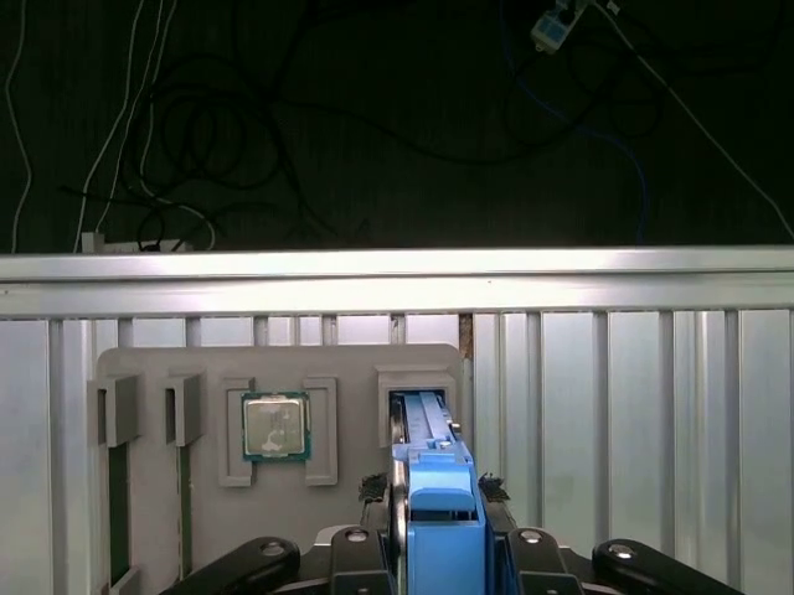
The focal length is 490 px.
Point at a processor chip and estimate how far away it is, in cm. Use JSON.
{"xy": [276, 424], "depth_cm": 26.6}
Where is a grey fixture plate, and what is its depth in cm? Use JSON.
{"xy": [347, 367], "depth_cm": 27.8}
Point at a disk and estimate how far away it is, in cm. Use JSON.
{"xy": [438, 507], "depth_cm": 13.2}
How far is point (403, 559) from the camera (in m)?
0.129
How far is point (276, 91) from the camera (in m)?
1.100
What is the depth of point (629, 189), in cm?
112.7
